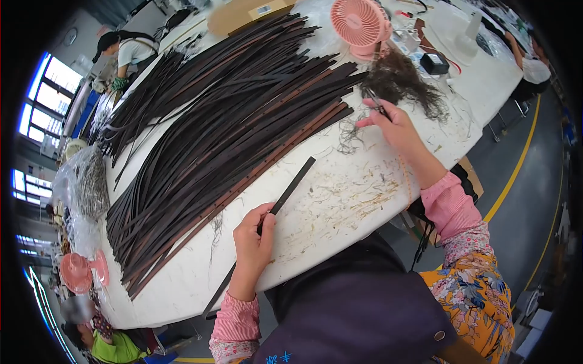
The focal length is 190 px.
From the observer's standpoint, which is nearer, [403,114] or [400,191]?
[403,114]

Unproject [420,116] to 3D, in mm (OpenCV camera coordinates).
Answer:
(281, -170, 346)

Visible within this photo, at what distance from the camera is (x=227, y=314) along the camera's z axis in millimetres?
262

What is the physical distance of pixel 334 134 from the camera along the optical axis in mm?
371

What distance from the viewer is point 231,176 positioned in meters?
0.38

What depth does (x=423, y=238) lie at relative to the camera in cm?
50.4

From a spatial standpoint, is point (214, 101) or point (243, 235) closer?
point (243, 235)

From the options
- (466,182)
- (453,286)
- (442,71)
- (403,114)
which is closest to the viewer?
(453,286)

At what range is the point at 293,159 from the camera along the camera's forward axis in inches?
14.80

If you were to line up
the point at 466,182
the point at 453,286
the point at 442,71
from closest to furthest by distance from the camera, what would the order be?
the point at 453,286 → the point at 442,71 → the point at 466,182

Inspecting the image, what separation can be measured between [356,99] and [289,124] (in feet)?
0.54

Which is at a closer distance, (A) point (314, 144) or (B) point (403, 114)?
(B) point (403, 114)

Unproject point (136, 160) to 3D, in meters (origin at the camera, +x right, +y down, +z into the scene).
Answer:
(-0.597, -0.105, 0.475)

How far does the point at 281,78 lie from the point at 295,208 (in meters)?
0.31

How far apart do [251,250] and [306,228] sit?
11.2cm

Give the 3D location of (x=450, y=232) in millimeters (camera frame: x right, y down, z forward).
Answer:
(280, 81, 255)

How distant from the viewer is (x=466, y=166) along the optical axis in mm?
530

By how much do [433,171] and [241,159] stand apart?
1.237 feet

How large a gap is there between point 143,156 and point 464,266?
86.6 cm

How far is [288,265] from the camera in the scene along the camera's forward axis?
334 millimetres

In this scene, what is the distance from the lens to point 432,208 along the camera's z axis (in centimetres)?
28.6

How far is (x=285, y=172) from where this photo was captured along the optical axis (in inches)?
14.64

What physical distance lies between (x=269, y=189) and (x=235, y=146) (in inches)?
4.88
